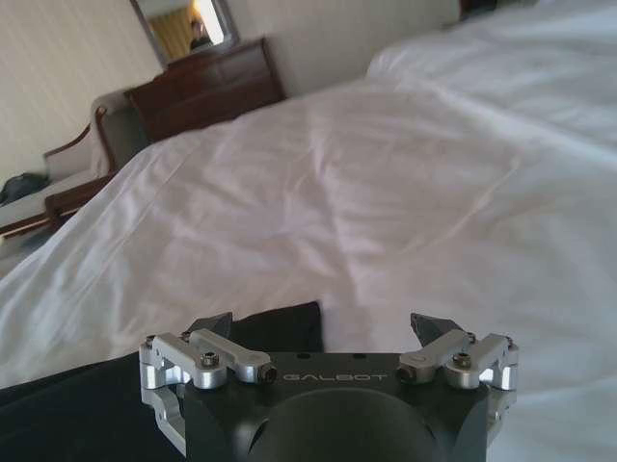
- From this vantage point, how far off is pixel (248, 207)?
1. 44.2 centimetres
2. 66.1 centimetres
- 2.
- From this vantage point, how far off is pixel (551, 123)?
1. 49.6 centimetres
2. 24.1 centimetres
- 1.
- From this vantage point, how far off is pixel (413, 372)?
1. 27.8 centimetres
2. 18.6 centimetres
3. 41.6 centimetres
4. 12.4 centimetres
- 4.
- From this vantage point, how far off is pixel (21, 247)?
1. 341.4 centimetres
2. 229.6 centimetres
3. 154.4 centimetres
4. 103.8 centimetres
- 1.
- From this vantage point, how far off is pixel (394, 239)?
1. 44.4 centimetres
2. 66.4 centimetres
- 1.
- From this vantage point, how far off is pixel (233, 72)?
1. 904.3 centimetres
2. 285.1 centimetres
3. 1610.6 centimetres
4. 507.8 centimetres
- 2.
